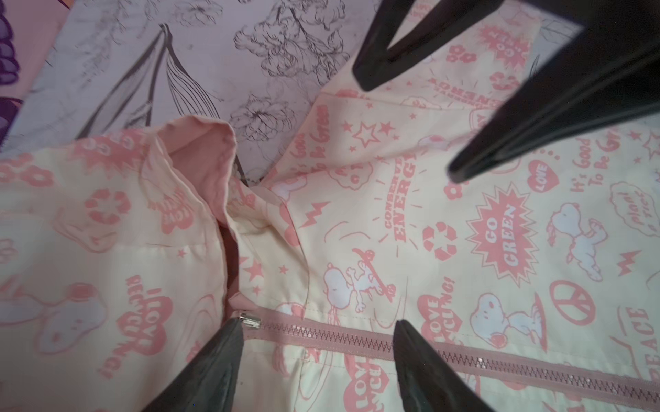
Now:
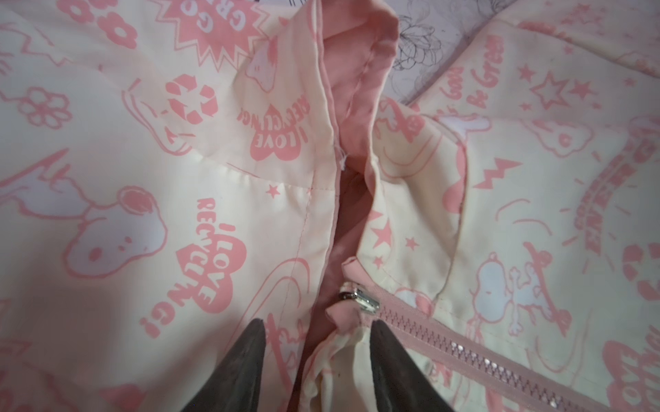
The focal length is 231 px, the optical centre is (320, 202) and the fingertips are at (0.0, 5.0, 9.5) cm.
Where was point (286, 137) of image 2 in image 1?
[182, 212]
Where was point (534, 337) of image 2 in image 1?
[372, 309]
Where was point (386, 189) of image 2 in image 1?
[250, 239]
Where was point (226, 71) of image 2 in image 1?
[131, 175]
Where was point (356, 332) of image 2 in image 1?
[249, 345]
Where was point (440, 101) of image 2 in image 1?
[291, 161]
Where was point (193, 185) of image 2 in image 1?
[120, 269]
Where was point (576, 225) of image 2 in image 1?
[387, 225]
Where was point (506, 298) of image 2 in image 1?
[349, 289]
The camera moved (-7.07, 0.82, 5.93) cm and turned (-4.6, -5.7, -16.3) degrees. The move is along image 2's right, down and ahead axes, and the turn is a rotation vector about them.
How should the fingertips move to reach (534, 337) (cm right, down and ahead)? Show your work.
Same point in image 1: (372, 309)
Lens distortion: small
Corrected for the turn = (372, 309) rotated by (4.6, 5.7, 16.3) degrees = (365, 303)
Parallax in x = 365 - 534 = -169 px
Pixels from centre = 365 - 320 = 45 px
Depth = (focal length × move right - pixels from centre × move ahead) / parallax = (231 × (-7.07) - 45 × 5.93) / (-169) = (-1633.17 - 266.85) / (-169) = -1900.02 / (-169) = 11.2 cm
Right of the camera ≈ 10.4 cm
Down from the camera ≈ 6.2 cm
From the fingertips = (right, down, depth) - fingertips = (10.4, 6.2, 11.2) - (0.0, 5.0, 9.5) = (10.4, 1.2, 1.7) cm
If I closed now, would that point be between the fingertips? no
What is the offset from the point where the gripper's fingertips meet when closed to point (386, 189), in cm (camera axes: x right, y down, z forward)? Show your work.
Same point in image 1: (250, 239)
Lens distortion: small
Corrected for the turn = (250, 239) rotated by (4.6, 5.7, 16.3) degrees = (270, 203)
Parallax in x = 270 - 386 = -116 px
Pixels from centre = 270 - 320 = -50 px
Depth = (focal length × move right - pixels from centre × move ahead) / parallax = (231 × (-7.07) - (-50) × 5.93) / (-116) = (-1633.17 - (-296.5)) / (-116) = -1336.67 / (-116) = 11.5 cm
Right of the camera = (x - centre x) × depth / focal length = (386 - 320) × 11.5 / 231 = 3.3 cm
Down from the camera = (y - centre y) × depth / focal length = (189 - 202) × 11.5 / 231 = -0.6 cm
From the fingertips = (right, down, depth) - fingertips = (3.3, -0.6, 11.5) - (0.0, 5.0, 9.5) = (3.3, -5.6, 2.0) cm
If I closed now, would that point be between the fingertips? no
